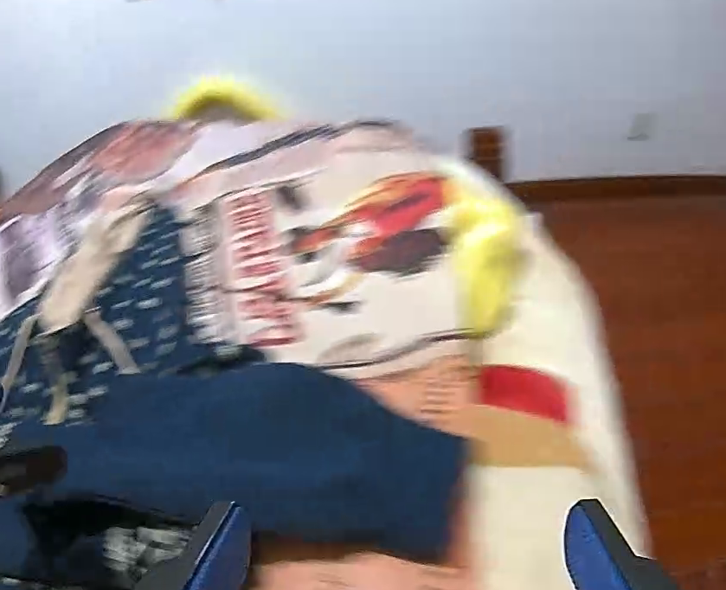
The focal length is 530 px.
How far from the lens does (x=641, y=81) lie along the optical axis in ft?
4.60

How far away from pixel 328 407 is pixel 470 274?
0.718 feet

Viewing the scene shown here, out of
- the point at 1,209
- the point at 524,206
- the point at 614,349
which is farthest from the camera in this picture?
the point at 524,206

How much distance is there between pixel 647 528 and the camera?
752 mm

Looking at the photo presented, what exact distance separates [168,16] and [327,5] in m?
0.45

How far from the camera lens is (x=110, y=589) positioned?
23.3 centimetres

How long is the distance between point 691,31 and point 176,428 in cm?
173.9

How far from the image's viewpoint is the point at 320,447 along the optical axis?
0.851 ft

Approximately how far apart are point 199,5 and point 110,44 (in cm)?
29.8

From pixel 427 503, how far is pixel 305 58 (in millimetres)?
1427

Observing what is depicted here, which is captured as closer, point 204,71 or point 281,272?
point 281,272

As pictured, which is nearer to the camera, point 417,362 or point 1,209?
point 417,362

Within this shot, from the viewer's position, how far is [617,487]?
35.6cm

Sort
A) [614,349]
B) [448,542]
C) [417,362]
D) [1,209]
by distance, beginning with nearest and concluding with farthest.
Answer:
[448,542], [417,362], [1,209], [614,349]

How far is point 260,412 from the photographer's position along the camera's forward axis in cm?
27.9

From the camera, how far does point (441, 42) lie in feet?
4.53

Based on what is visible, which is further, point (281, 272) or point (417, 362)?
point (281, 272)

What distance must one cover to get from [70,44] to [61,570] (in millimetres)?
1600

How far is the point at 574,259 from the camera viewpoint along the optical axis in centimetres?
138.9

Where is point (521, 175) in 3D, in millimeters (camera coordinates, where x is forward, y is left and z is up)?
(1631, -498, 394)

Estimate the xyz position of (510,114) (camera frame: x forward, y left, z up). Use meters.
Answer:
(1.508, -0.431, 0.556)

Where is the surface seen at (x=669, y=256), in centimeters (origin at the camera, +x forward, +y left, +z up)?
(133.6, -86.2, 13.3)

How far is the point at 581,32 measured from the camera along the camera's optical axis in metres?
1.33
